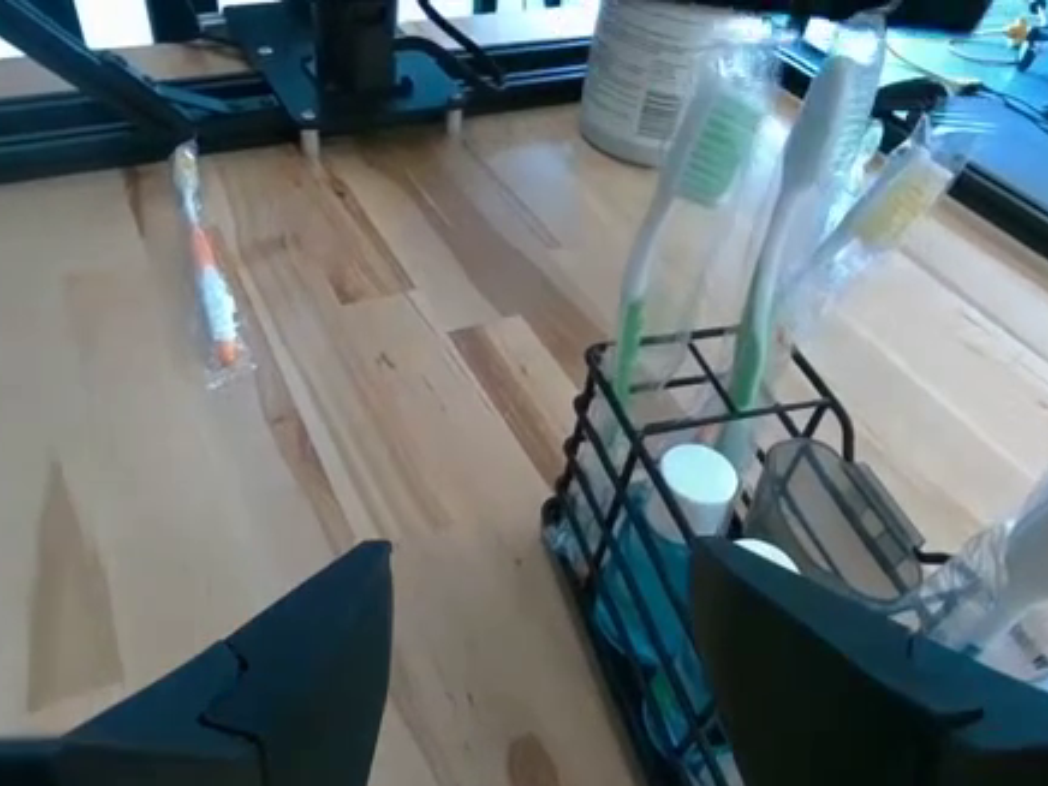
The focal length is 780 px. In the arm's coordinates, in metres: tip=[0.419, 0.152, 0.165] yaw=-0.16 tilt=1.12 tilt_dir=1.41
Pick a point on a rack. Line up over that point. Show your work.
Rack: pixel (626, 431)
Spot straight below the gripper: below the picture
Error right in the picture ≈ 0.034 m
Error up in the picture ≈ 0.097 m
Picture right, in the arm's axes = (cos(yaw), sin(yaw)) = (cos(-0.16), sin(-0.16)) = (0.987, -0.159)
Picture up, in the arm's axes = (-sin(yaw), cos(yaw)) = (0.159, 0.987)
Move = error right × picture right + error up × picture up = 0.034 × (0.987, -0.159) + 0.097 × (0.159, 0.987) = (0.049, 0.090) m
Goal = tip + move = (0.419, 0.152) + (0.049, 0.090) = (0.468, 0.242) m
Distance to move = √(0.049² + 0.090²) = 0.102 m
Lined up before moving (within 0.02 m)? 0.102 ≥ 0.02, so no
